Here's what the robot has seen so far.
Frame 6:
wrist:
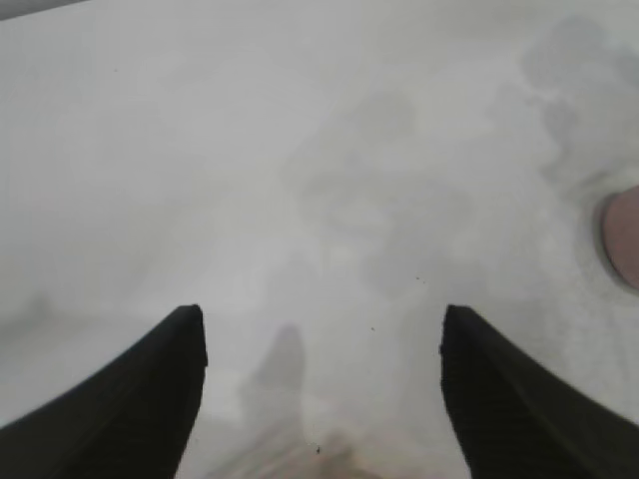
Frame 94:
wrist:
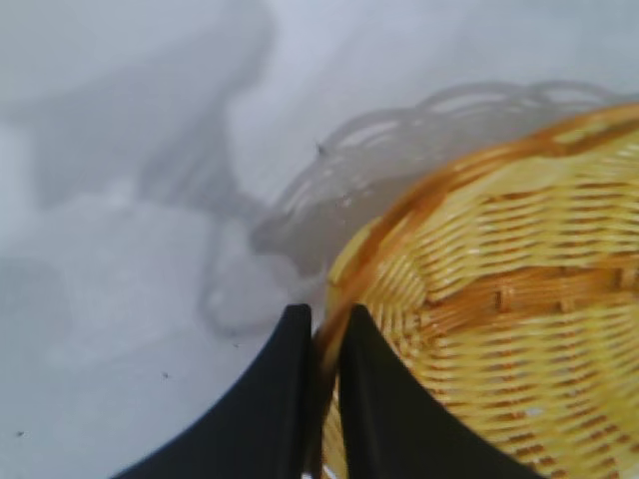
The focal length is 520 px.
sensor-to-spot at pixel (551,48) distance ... 0.155 m.
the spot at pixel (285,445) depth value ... 0.068 m.
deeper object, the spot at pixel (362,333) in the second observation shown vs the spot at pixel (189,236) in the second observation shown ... The spot at pixel (189,236) in the second observation shown.
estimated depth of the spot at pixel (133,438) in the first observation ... 0.080 m.
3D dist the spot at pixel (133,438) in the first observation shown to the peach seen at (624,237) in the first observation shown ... 0.295 m.
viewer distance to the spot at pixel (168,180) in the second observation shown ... 0.145 m.
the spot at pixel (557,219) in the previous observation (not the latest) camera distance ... 0.313 m.
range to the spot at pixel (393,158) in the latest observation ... 0.155 m.
